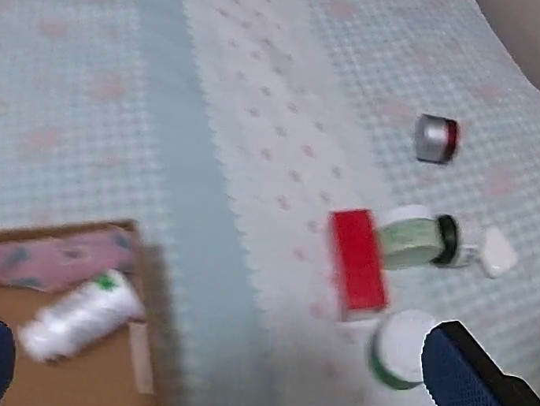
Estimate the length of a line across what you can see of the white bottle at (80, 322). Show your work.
Real size ≈ 4.7 cm
Edges: (65, 295), (92, 344)
Size in pixels = √((92 - 65)² + (344 - 295)²) = 56 px
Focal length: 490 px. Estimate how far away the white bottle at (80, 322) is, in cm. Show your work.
Depth = focal length · real size / size in pixels = 490 · 4.7 / 56 = 41.1 cm
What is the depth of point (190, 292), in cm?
44.1
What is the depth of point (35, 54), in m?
0.601
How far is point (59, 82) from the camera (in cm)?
57.7
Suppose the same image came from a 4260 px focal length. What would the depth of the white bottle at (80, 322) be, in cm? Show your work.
Depth = focal length · real size / size in pixels = 4260 · 4.7 / 56 = 357.5 cm
